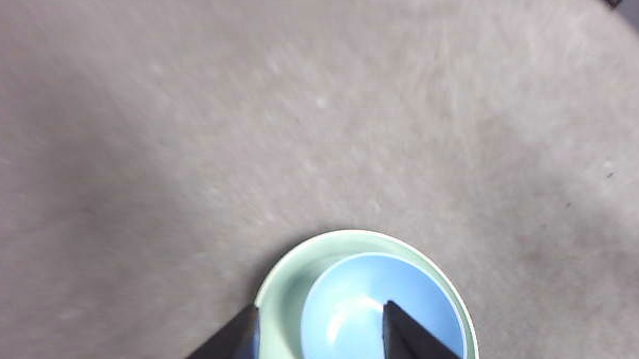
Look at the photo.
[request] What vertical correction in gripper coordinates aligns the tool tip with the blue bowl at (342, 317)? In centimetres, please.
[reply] Move the gripper 17.4 centimetres down.
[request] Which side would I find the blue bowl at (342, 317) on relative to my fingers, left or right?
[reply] I'm going with right.
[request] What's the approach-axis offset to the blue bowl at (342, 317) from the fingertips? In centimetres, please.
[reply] Still 25.8 centimetres.
